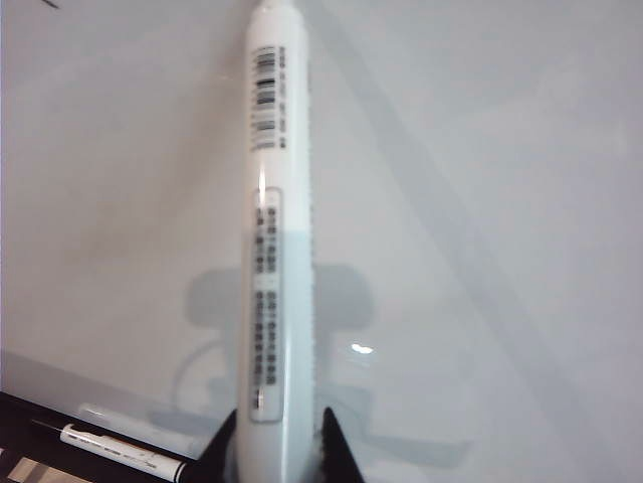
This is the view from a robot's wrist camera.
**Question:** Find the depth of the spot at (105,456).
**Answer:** approximately 36.4 cm

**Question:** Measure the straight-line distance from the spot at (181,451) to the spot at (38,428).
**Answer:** approximately 12.9 cm

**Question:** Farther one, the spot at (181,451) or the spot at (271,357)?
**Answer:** the spot at (181,451)

